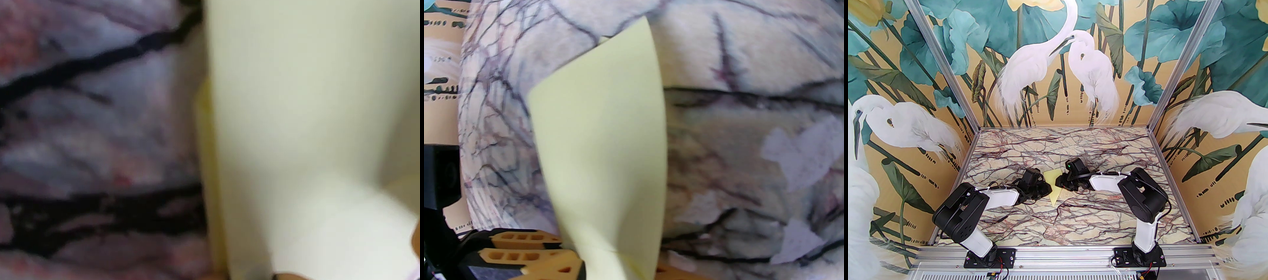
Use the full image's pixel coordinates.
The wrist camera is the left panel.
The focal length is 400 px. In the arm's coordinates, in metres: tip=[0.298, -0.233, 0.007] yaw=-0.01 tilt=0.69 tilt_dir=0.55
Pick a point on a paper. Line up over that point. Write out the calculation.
Paper: pixel (323, 9)
Spot straight below the gripper: (232, 275)
Error right in the picture: about 0.027 m
Error up in the picture: about 0.066 m
Picture right, in the arm's axes = (cos(yaw), sin(yaw)) = (cos(-0.01), sin(-0.01)) = (1.000, -0.010)
Picture up, in the arm's axes = (-sin(yaw), cos(yaw)) = (0.010, 1.000)
Move = error right * picture right + error up * picture up = 0.027 * (1.000, -0.010) + 0.066 * (0.010, 1.000) = (0.028, 0.066) m
New position = tip + move = (0.298, -0.233) + (0.028, 0.066) = (0.326, -0.167) m
Length of the move = sqrt(0.028^2 + 0.066^2) = 0.072 m
Already lined up (within 0.02 m)? 0.072 >= 0.02, so no
